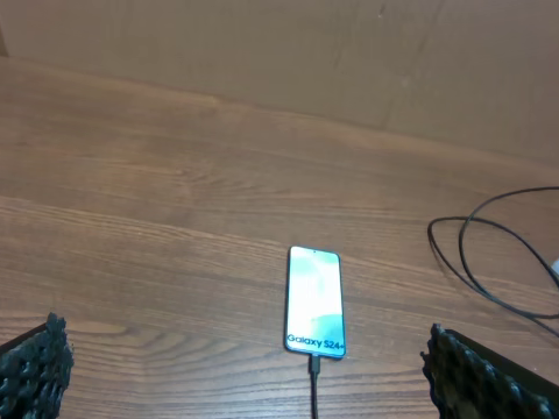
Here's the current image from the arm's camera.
### Please work out how wide the phone is. I need it in cm.
7.5

